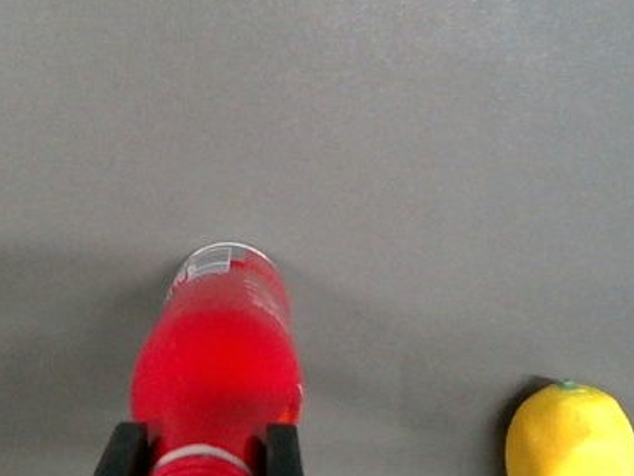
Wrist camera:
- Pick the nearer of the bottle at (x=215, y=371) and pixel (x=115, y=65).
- The bottle at (x=215, y=371)
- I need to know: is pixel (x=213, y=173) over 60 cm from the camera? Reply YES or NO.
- NO
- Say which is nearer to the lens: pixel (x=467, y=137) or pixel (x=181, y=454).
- Pixel (x=181, y=454)
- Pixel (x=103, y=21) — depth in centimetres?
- Approx. 26.9 cm
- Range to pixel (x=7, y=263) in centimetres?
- Approx. 28.0 cm
